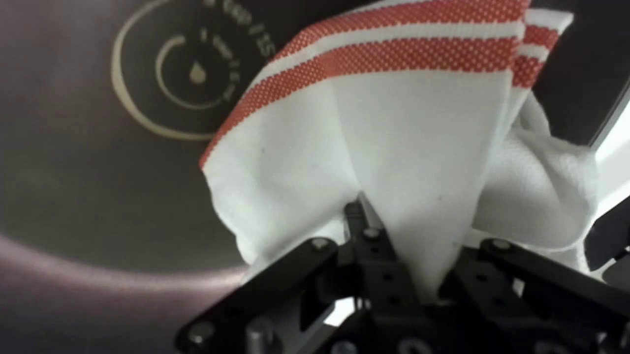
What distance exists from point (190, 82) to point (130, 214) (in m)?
0.066

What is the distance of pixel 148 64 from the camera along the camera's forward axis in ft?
0.418

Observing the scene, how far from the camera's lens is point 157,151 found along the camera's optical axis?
0.480 ft

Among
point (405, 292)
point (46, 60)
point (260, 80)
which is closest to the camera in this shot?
point (405, 292)

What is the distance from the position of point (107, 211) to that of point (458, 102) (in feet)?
0.491

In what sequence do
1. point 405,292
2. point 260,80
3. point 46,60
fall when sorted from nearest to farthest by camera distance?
point 405,292 < point 46,60 < point 260,80

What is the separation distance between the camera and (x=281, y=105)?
151 mm

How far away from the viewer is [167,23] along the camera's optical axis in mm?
122

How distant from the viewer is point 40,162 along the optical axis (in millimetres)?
135

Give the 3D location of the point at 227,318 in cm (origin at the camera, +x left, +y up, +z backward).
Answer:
(2.1, -3.4, -8.7)

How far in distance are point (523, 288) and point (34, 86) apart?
17.3cm

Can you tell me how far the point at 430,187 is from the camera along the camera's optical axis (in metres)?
0.129

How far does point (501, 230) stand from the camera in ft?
0.463

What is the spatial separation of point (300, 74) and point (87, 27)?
0.075 m

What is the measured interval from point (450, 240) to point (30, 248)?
0.168 metres

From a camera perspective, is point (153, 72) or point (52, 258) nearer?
point (153, 72)

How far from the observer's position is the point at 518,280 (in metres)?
0.114

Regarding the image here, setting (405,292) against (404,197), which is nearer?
(405,292)

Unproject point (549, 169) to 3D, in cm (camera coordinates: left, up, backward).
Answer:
(-9.3, 0.3, -14.4)

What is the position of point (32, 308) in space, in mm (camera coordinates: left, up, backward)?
(120, -56, -153)

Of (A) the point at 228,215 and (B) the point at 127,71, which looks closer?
(B) the point at 127,71

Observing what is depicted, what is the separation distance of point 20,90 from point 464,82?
6.06 inches

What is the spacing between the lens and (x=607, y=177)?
9.84 inches
